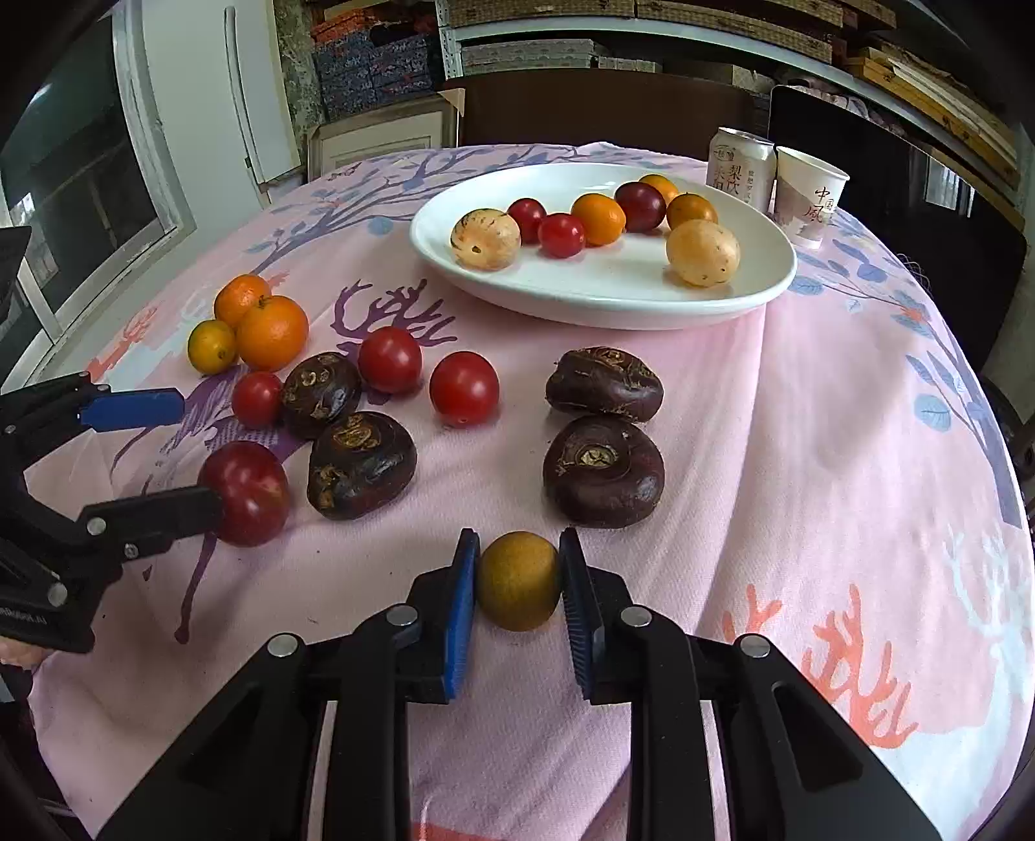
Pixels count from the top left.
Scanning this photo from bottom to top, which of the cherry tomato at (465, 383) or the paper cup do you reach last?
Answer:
the paper cup
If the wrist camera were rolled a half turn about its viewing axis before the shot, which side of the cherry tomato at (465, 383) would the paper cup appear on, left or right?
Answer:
left
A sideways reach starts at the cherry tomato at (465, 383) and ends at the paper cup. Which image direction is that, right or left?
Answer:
right
